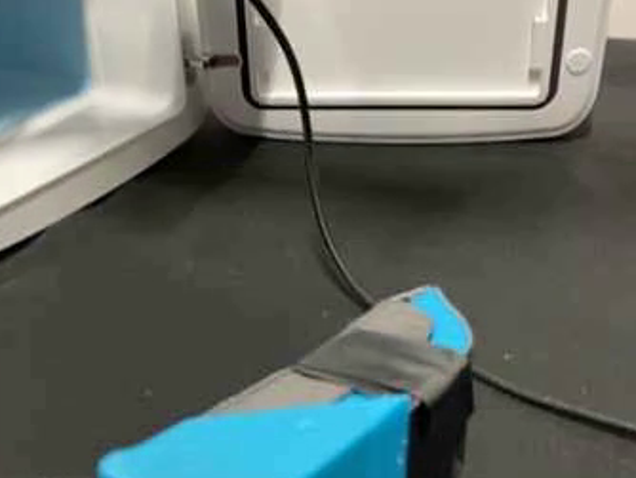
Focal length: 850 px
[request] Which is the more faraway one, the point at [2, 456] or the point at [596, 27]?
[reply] The point at [596, 27] is deeper.
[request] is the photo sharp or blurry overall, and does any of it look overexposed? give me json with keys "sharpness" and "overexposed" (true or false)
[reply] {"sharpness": "blurry", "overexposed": false}
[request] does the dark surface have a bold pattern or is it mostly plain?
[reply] it's mostly plain, with just a few small pale specks on it.
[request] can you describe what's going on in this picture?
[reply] a white appliance-like unit with its door swung open sits on a dark surface, with part of its bluish interior showing at the left. a thin black cable runs down in front of the door and off to the right. in the foreground there's a bright blue gripper part wrapped with grey and black tape.
